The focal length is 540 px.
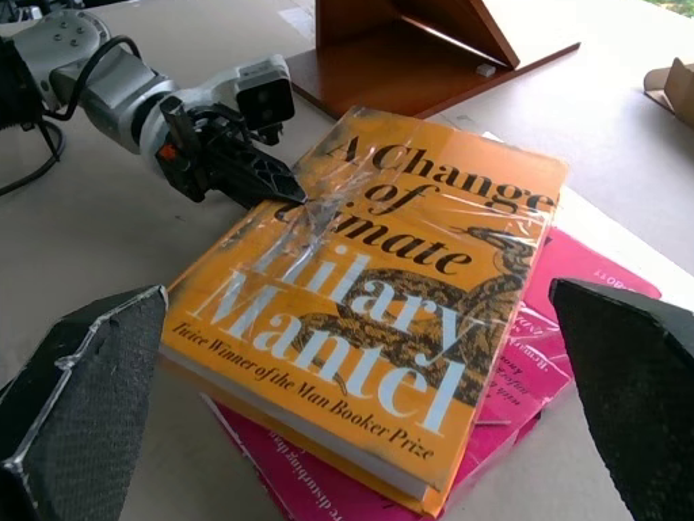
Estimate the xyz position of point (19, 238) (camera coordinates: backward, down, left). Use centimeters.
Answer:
(-34.9, -1.5, 22.7)

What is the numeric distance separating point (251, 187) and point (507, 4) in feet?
1.56

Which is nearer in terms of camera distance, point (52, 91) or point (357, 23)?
point (52, 91)

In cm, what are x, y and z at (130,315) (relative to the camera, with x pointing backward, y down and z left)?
(-8.3, 0.9, 3.5)

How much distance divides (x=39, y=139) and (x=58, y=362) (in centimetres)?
44.8

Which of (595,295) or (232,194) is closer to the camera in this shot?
(595,295)

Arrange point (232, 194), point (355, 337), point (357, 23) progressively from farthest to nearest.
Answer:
1. point (357, 23)
2. point (232, 194)
3. point (355, 337)

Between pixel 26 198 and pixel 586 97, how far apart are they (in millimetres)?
479

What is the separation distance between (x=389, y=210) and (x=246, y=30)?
388 millimetres

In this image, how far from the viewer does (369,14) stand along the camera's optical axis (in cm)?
54.8

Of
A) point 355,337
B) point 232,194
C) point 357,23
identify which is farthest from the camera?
point 357,23

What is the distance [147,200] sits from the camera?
0.38 meters

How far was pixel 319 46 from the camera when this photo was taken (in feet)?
1.73

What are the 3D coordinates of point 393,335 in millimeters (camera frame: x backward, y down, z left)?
(-236, 33, -20)

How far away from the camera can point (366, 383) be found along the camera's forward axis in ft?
0.72

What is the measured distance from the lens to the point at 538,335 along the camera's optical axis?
0.867ft

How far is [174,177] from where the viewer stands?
0.32 meters

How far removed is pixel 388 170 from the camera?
320 mm

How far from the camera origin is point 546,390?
0.25m

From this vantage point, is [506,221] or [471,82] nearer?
[506,221]

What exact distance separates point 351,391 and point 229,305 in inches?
2.90

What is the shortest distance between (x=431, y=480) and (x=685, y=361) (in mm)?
140

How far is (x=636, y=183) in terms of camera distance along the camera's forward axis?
15.57 inches
